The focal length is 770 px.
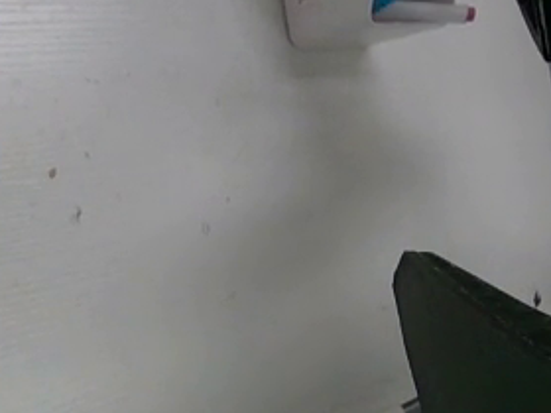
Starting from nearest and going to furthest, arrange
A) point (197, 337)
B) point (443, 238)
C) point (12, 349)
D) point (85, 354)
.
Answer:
point (12, 349) < point (85, 354) < point (197, 337) < point (443, 238)

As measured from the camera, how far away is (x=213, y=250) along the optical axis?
1.573 feet

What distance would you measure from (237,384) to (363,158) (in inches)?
7.86

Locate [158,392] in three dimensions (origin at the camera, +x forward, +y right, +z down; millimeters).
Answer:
(443, -68, 107)

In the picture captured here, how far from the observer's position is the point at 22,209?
39.4cm

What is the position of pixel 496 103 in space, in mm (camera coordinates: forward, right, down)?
(720, 199, -94)

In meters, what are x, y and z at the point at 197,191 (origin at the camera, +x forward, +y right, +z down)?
(0.474, -0.049, -0.009)

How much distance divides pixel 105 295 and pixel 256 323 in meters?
0.115

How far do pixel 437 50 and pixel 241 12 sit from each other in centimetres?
22.0

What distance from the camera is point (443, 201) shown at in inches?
25.61

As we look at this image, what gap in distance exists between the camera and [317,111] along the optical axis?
0.555 m

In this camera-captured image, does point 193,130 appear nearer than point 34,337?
No

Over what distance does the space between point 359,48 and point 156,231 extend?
0.238 meters

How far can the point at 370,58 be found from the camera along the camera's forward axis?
603 millimetres

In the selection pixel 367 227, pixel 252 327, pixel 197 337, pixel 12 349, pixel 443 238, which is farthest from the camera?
pixel 443 238

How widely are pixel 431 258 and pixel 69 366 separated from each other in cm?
30.9

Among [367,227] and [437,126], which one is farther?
[437,126]

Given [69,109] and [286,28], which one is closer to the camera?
[69,109]

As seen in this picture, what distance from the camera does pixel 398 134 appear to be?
2.026 ft

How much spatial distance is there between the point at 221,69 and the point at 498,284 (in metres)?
0.340

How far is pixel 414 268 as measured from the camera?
14.1cm

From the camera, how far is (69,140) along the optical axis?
16.36 inches

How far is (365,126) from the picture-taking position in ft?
1.936
